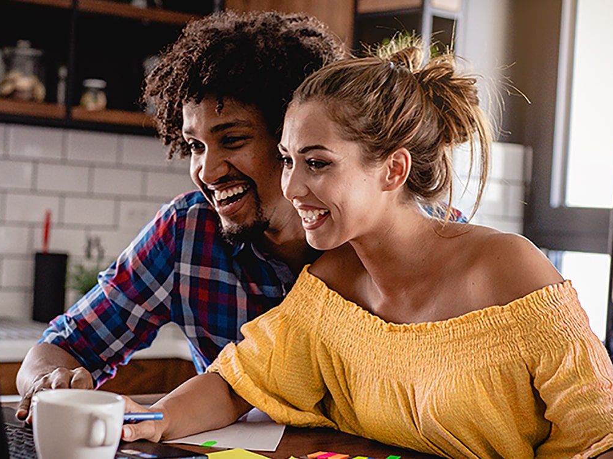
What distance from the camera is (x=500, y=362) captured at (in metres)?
1.20

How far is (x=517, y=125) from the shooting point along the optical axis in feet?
10.6

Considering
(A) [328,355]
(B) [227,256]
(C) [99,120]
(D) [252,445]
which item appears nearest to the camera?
(D) [252,445]

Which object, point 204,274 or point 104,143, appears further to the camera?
point 104,143

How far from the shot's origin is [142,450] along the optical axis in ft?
3.58

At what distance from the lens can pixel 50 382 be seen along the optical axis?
4.23 feet

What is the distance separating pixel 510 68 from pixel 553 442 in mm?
2251

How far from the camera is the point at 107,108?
10.7 feet

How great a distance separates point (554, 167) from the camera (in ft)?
10.2

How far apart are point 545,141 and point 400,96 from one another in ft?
6.26

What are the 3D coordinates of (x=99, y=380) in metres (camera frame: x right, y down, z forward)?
(-0.43, 0.31, 1.85)

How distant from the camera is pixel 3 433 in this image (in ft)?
2.67

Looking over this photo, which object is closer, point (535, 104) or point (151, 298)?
point (151, 298)

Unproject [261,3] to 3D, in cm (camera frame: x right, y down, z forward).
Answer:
(-15, -77, 306)

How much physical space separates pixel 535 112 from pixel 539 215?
0.36 metres

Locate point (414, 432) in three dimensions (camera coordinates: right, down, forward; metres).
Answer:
(0.15, 0.28, 1.24)

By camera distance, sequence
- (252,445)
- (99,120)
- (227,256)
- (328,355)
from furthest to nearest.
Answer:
(99,120) → (227,256) → (328,355) → (252,445)

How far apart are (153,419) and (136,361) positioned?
157 cm

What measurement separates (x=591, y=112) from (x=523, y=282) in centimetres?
197

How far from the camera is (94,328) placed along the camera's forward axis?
5.76 ft

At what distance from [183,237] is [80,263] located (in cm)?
152

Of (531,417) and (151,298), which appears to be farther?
(151,298)

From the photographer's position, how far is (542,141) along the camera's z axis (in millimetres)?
3150
